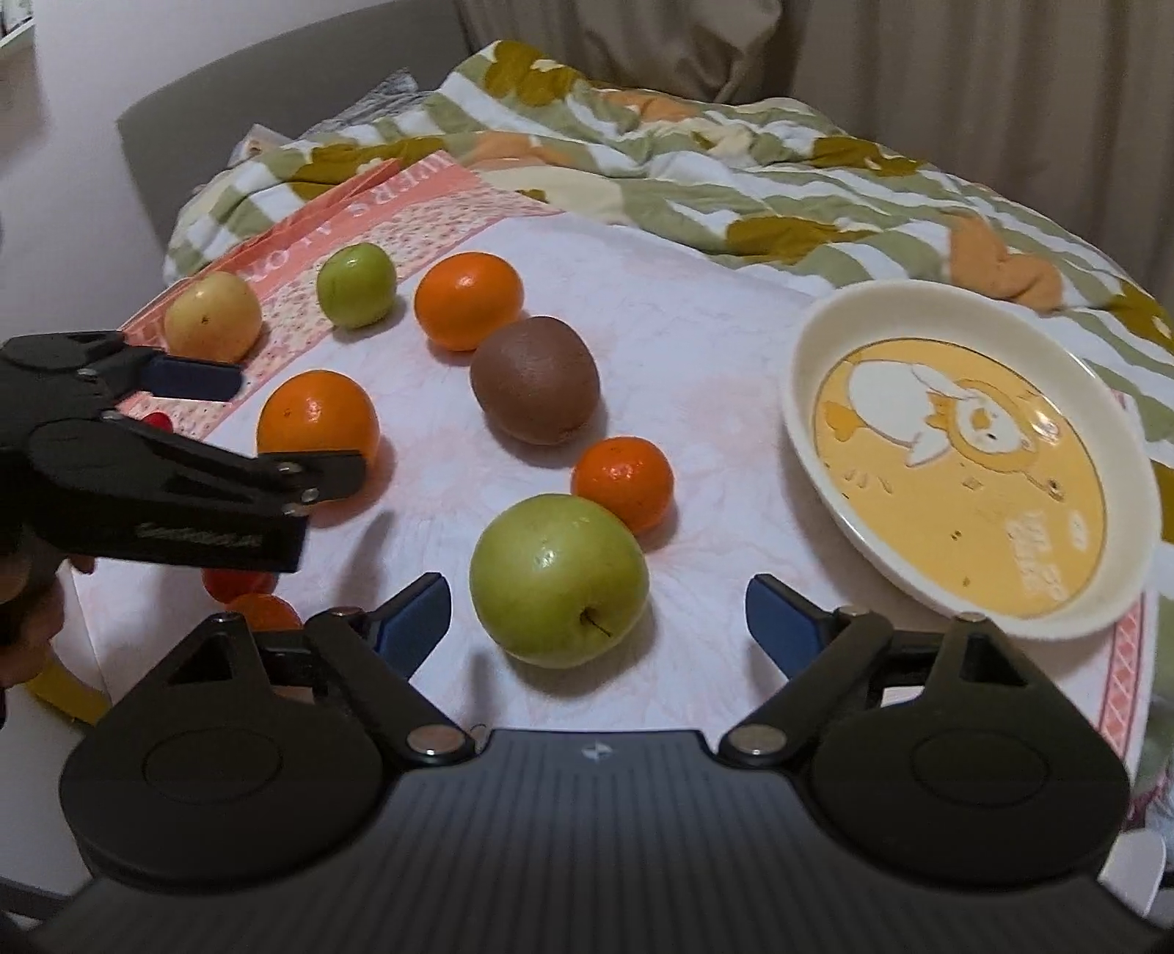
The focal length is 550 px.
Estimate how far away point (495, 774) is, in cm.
5.1
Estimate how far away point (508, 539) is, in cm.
15.9
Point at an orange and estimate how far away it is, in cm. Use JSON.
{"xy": [470, 293], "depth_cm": 26.1}
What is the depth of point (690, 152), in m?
0.828
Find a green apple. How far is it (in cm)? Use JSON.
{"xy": [556, 571], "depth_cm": 14.9}
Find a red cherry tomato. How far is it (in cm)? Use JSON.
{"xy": [226, 584], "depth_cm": 17.9}
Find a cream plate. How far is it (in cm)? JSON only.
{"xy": [976, 461], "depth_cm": 20.4}
